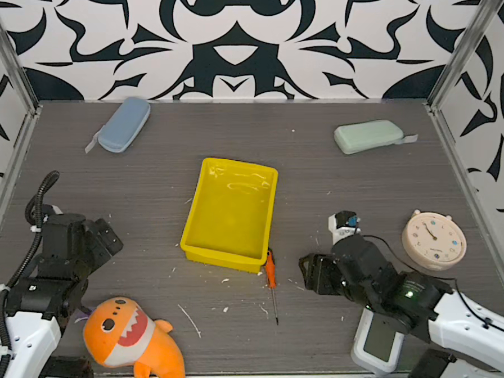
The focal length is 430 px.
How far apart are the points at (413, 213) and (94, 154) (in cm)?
79.4
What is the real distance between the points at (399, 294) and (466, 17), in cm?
80.0
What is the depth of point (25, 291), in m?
0.570
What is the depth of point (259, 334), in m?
0.835
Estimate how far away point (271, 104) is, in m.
1.260
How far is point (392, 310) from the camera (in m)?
0.594
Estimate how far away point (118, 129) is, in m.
1.142
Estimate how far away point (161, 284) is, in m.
0.902
